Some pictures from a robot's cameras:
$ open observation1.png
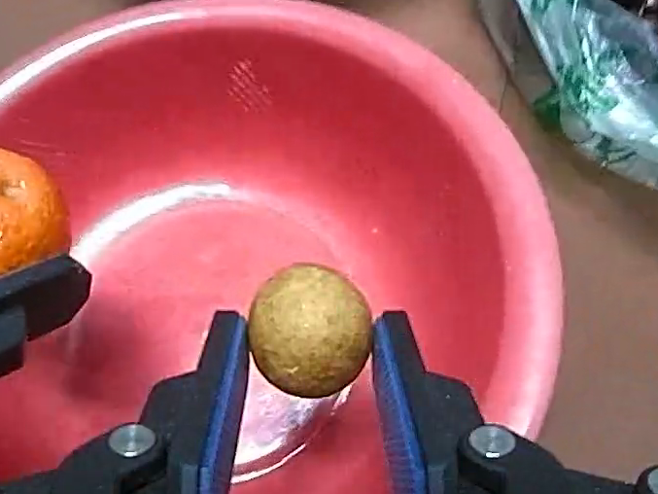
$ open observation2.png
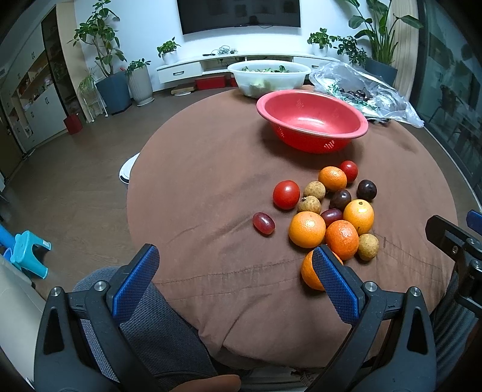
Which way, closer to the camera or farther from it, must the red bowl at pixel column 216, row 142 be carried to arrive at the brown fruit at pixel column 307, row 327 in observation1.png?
closer
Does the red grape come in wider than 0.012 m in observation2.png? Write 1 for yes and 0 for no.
1
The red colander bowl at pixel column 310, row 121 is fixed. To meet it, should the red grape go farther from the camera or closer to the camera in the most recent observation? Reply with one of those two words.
farther
